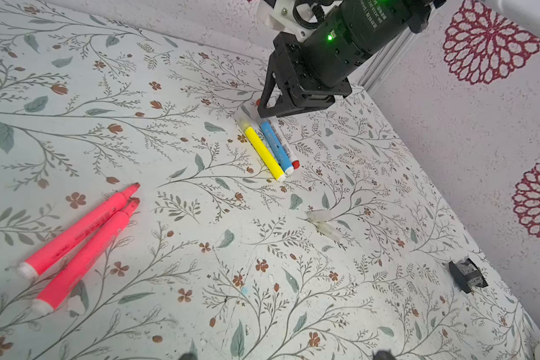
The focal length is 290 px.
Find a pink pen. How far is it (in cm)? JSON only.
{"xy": [65, 242], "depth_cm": 24.6}
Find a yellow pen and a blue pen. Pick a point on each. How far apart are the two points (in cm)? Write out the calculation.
Yellow pen: at (242, 120), depth ≈ 48.0 cm
Blue pen: at (280, 154), depth ≈ 45.7 cm
Gap across the image ≈ 8.4 cm
Depth gap = 48.0 - 45.7 = 2.3 cm
Straight-line distance = sqrt(gap across the image^2 + depth gap^2) = sqrt(8.4^2 + 2.3^2) = 8.7 cm
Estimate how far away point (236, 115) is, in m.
0.479
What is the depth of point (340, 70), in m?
0.303
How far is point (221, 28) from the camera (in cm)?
59.3
